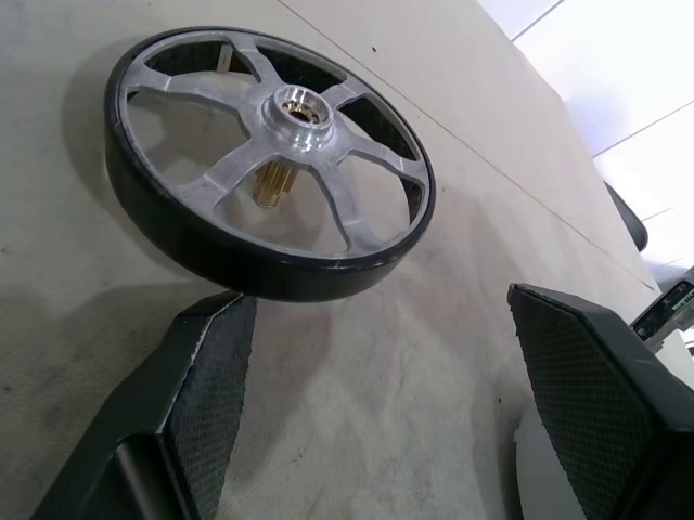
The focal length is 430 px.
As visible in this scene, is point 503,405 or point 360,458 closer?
point 360,458

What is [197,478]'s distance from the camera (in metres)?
0.064

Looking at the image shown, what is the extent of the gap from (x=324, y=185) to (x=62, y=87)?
6.9cm

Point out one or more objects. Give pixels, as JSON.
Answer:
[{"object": "rotor", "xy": [271, 164]}]

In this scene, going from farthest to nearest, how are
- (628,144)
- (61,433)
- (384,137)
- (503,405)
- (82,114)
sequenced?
(628,144), (503,405), (384,137), (82,114), (61,433)

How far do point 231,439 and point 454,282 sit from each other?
134 millimetres

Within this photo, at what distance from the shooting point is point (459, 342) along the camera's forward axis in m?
0.176

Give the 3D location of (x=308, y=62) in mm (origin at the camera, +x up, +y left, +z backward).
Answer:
(63, 12, -132)

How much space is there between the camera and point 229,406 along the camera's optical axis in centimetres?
8.3

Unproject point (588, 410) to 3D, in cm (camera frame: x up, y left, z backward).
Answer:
(-2.5, -4.1, -7.1)

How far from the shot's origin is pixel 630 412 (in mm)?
61

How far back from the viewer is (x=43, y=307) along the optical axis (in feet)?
0.268

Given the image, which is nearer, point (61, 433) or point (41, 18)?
point (61, 433)

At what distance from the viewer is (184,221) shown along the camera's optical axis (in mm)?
86

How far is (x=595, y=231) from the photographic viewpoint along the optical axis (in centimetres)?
47.5

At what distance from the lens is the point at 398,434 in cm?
13.0

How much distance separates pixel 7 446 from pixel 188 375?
3.6cm

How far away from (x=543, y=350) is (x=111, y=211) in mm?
101
